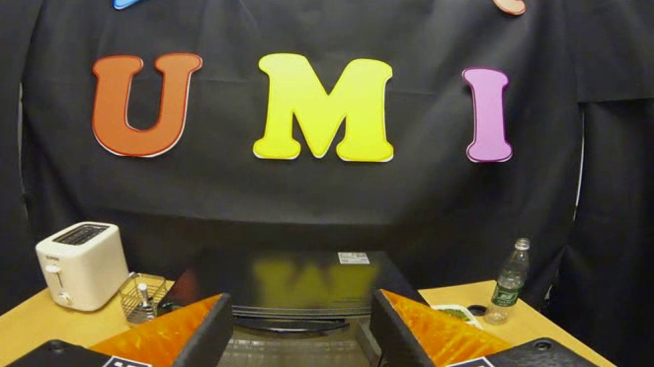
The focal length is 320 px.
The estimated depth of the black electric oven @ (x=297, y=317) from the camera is 32.8cm.
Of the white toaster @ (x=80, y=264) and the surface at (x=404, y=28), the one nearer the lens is the white toaster @ (x=80, y=264).
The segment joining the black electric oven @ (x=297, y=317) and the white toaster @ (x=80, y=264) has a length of 43.7cm.
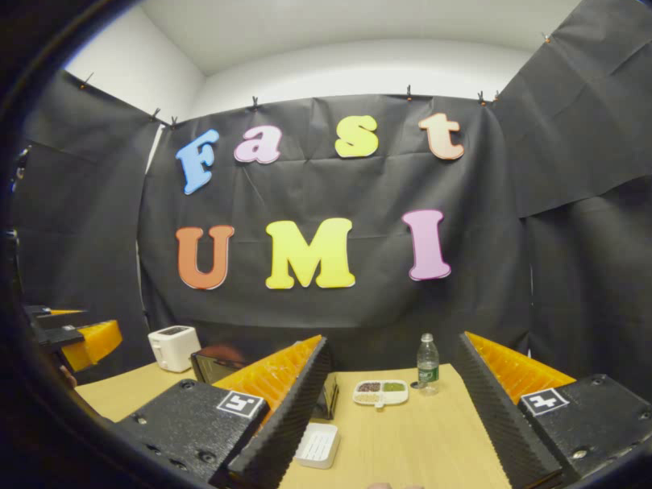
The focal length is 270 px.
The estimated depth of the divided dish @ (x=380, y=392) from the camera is 64.9cm.
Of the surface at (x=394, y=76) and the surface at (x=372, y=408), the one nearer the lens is the surface at (x=372, y=408).
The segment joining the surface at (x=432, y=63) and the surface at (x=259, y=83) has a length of 126.1cm.
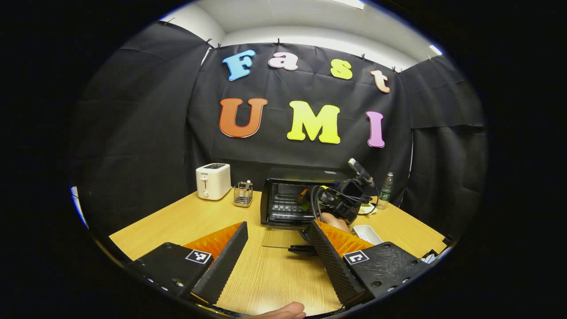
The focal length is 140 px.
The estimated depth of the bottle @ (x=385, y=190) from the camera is 57.1cm.
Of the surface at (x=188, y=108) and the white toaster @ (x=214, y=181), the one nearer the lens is the white toaster @ (x=214, y=181).
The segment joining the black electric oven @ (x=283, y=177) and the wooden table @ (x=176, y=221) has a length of 43.6cm.
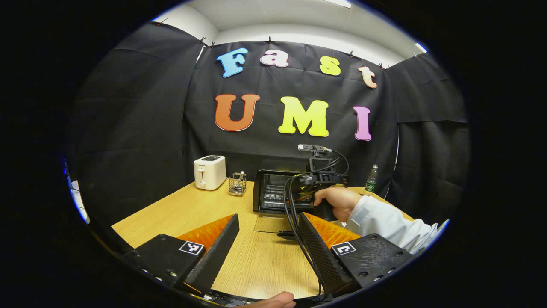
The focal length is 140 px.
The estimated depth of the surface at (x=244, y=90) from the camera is 89.2cm.
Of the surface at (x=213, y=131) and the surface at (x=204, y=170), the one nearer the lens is the surface at (x=204, y=170).
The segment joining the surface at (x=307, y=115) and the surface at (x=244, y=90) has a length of 50.9cm.
